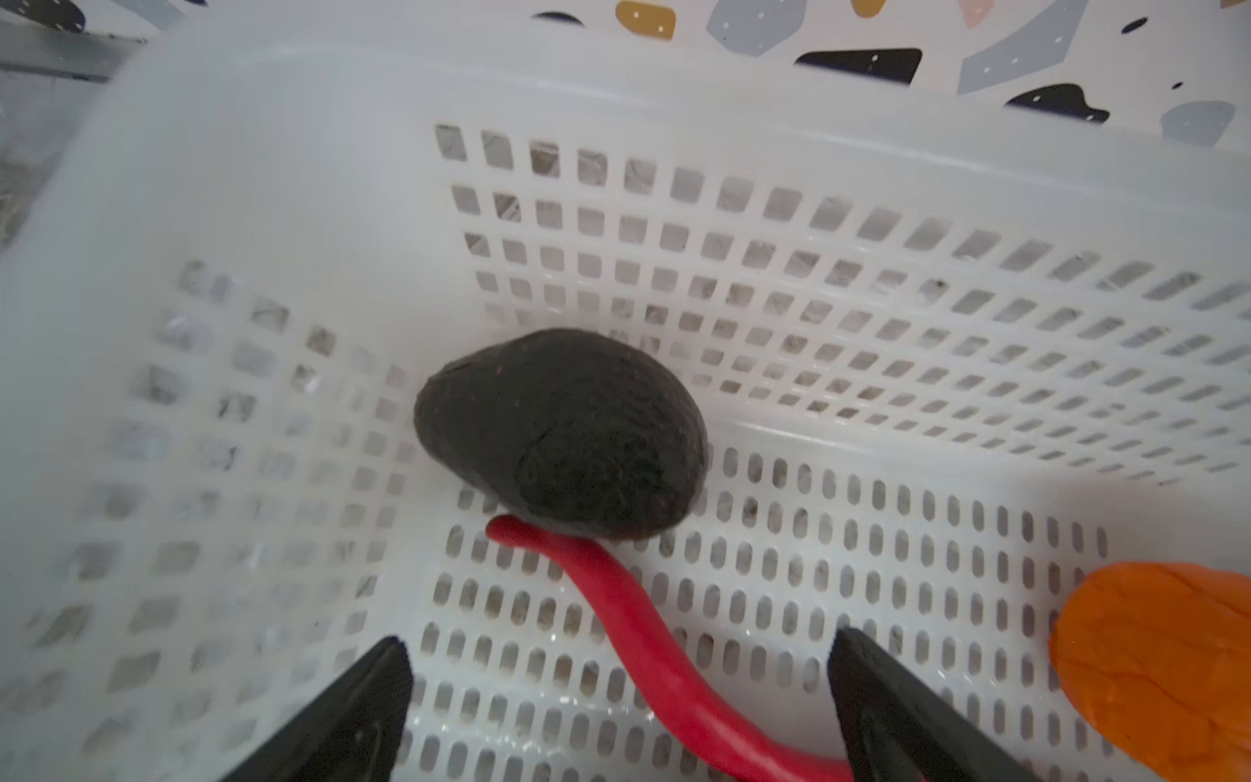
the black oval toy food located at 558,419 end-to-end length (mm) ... 85
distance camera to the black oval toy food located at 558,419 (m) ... 0.117
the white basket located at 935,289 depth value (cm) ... 10.3
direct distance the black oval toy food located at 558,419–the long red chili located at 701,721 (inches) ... 3.8
